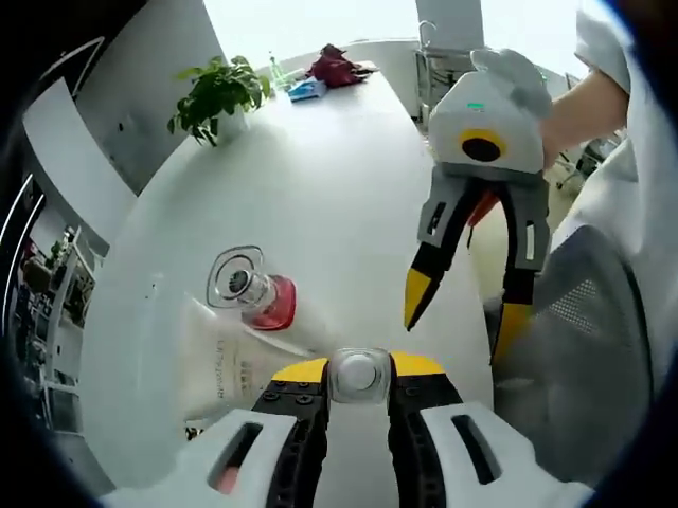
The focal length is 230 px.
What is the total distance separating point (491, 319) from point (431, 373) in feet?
0.664

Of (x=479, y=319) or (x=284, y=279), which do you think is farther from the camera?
(x=479, y=319)

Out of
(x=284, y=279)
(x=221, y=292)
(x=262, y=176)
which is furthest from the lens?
(x=262, y=176)

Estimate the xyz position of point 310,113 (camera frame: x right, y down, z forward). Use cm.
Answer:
(-10.6, -45.8, 62.6)

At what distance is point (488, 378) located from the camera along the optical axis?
0.181m

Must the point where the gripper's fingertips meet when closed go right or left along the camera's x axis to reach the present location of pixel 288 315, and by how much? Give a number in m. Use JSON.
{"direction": "left", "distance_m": 0.033}

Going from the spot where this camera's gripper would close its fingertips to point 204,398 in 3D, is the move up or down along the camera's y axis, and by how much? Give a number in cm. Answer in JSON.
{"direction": "down", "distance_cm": 1.7}

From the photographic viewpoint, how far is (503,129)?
7.8 cm

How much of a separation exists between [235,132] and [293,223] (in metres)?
0.590

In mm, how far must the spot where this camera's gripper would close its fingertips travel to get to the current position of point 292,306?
39

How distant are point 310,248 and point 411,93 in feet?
6.916

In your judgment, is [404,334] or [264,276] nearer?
[264,276]

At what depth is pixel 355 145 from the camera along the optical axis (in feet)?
1.491

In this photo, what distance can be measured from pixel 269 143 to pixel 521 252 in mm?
631

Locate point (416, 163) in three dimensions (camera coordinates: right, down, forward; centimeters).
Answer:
(13.9, -17.0, 38.4)

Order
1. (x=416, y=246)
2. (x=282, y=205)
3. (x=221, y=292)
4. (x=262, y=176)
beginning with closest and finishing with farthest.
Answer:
1. (x=221, y=292)
2. (x=416, y=246)
3. (x=282, y=205)
4. (x=262, y=176)

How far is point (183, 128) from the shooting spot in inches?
23.28

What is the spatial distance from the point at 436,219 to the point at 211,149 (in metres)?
0.852

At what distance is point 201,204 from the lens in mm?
463

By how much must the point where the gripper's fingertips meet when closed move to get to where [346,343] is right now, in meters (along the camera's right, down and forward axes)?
(0.007, 0.051, 0.115)

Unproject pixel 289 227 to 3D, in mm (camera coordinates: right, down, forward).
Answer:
(-86, -43, 354)

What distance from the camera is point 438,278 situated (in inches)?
6.13

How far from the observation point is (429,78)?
139.2 centimetres

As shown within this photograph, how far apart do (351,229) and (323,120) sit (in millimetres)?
437

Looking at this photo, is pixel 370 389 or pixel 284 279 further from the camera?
pixel 284 279

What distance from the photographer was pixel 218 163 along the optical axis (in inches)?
22.56

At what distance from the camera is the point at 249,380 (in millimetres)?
106
